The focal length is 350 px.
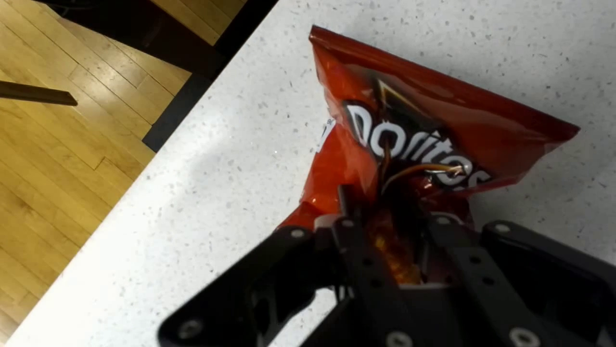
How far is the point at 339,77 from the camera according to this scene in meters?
0.148

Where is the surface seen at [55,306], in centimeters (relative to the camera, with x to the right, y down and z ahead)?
(-16.1, 8.3, 22.3)

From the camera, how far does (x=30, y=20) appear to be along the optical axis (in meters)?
1.174

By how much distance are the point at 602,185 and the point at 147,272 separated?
27.9 cm

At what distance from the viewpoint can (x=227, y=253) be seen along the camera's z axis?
21.6 centimetres

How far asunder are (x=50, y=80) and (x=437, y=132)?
143.7 centimetres

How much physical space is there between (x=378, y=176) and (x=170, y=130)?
0.934 metres

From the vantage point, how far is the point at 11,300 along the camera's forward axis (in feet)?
4.282

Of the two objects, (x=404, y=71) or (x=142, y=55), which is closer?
(x=404, y=71)

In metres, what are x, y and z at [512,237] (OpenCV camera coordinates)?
(0.066, 0.021, 0.116)

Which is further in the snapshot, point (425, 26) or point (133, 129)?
point (133, 129)

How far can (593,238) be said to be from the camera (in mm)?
213

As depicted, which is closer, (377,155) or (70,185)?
(377,155)

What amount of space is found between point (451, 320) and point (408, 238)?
0.202 feet

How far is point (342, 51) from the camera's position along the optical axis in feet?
0.481

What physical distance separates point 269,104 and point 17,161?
1.440 meters

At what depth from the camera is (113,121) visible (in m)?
1.208

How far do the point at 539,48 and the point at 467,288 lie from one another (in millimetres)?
176

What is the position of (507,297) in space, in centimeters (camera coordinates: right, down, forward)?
(4.6, 2.9, 8.3)

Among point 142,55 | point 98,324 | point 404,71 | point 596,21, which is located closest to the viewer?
point 404,71

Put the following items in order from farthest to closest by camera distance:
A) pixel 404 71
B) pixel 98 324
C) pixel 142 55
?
pixel 142 55, pixel 98 324, pixel 404 71

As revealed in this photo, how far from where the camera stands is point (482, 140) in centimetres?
14.8

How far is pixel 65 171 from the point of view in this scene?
123.6cm
